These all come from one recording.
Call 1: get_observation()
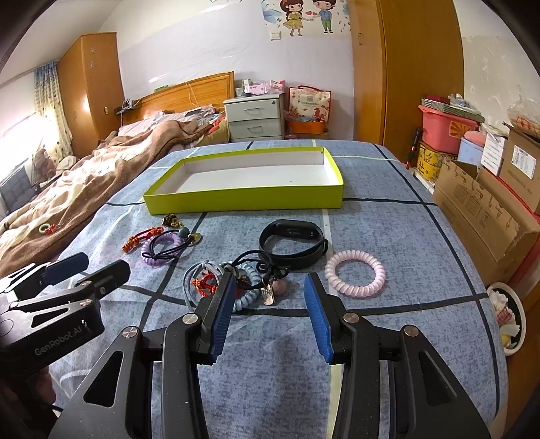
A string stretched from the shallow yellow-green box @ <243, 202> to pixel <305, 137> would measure 1532 mm.
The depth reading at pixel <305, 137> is 1577 mm.
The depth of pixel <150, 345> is 63 mm.
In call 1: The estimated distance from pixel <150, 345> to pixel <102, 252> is 244 mm.
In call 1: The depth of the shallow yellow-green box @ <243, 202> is 254 mm.
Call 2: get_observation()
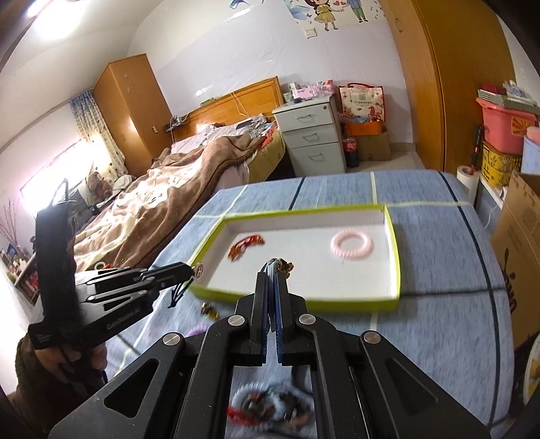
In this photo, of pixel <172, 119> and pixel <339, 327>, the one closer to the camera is pixel <339, 327>.
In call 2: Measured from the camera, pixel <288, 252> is 299 mm away.
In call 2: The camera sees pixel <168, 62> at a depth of 1634 mm.
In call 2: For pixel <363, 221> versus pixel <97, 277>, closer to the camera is pixel <97, 277>.
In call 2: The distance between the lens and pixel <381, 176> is 365 mm.
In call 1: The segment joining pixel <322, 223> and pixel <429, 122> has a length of 1023 mm.
